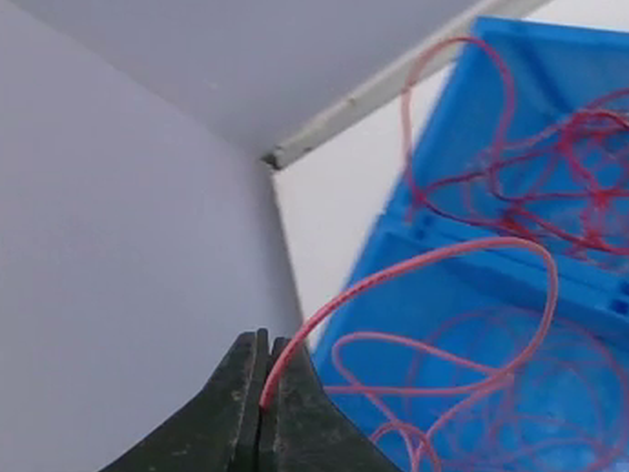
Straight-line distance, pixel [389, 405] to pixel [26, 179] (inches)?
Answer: 11.9 inches.
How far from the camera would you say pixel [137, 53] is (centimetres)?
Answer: 62.2 centimetres.
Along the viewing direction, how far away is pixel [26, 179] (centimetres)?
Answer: 46.6 centimetres.
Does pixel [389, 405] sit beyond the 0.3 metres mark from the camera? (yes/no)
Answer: Yes.
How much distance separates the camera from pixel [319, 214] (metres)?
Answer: 0.675 metres.
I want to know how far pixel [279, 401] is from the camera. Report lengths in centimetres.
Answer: 10.2 centimetres.
